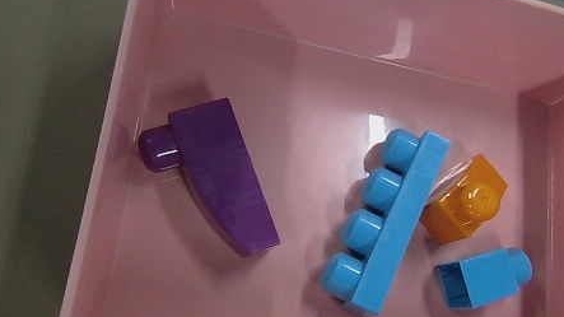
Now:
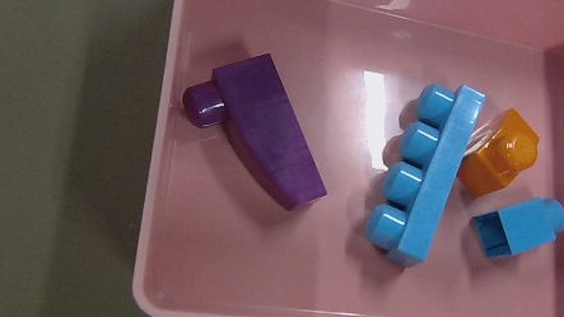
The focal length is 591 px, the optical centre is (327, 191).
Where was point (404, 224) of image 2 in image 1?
[360, 275]
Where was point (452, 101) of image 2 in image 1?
[416, 147]
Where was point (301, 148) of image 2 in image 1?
[255, 195]
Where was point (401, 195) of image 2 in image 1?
[360, 244]
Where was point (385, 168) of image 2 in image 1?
[346, 214]
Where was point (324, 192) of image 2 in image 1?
[277, 241]
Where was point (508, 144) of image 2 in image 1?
[469, 194]
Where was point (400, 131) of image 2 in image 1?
[364, 176]
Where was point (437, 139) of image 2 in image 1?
[399, 186]
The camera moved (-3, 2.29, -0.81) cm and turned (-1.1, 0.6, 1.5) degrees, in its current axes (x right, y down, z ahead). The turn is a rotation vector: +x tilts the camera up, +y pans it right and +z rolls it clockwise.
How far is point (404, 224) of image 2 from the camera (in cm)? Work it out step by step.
Same point in image 1: (360, 275)
Lens distortion: small
Without the rotation = (360, 275) rotated by (1.1, -0.6, -1.5) degrees = (356, 263)
Shift in x = 356 - 404 = -48 px
Pixels from centre = 356 - 327 = 29 px
Depth = (focal length * move right - pixels from centre * move ahead) / shift = (591 * (-3) - 29 * (-0.81)) / (-48) = (-1773 - (-23.49)) / (-48) = -1749.51 / (-48) = 36.4 cm
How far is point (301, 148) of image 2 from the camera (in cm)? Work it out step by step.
Same point in image 1: (255, 195)
Lens distortion: small
Without the rotation = (255, 195) rotated by (1.1, -0.6, -1.5) degrees = (249, 186)
Shift in x = 249 - 301 = -52 px
Pixels from centre = 249 - 327 = -78 px
Depth = (focal length * move right - pixels from centre * move ahead) / shift = (591 * (-3) - (-78) * (-0.81)) / (-52) = (-1773 - 63.18) / (-52) = -1836.18 / (-52) = 35.3 cm
